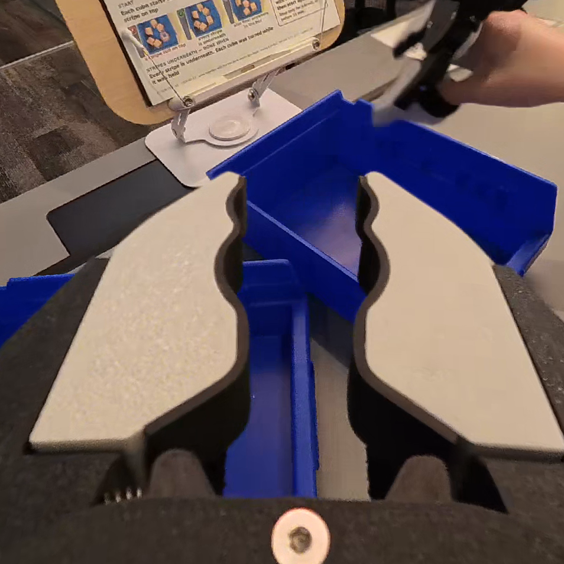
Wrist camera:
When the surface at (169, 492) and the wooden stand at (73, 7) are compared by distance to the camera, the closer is the surface at (169, 492).
